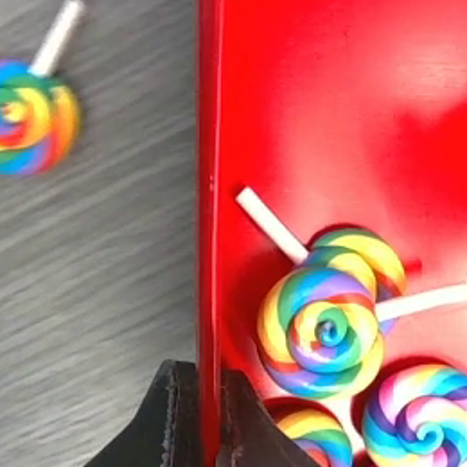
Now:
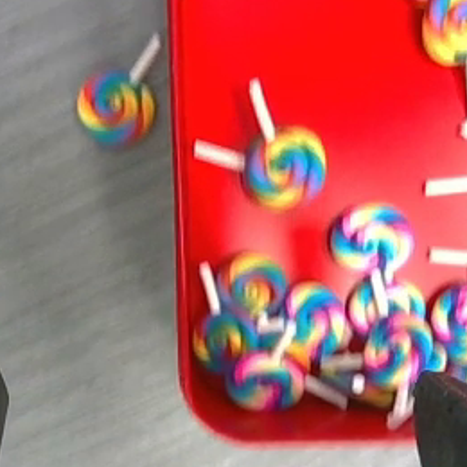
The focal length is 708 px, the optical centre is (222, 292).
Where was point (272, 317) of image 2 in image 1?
hidden
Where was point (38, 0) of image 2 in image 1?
out of view
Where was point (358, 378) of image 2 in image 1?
out of view
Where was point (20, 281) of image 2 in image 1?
out of view
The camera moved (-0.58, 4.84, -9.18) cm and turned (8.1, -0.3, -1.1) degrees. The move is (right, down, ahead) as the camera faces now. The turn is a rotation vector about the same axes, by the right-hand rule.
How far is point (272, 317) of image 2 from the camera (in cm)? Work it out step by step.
Match in image 1: hidden, so can't triangulate
Depth ≈ 25.3 cm
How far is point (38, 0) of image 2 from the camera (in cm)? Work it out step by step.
Match in image 1: out of view, so can't triangulate
Depth ≈ 25.1 cm
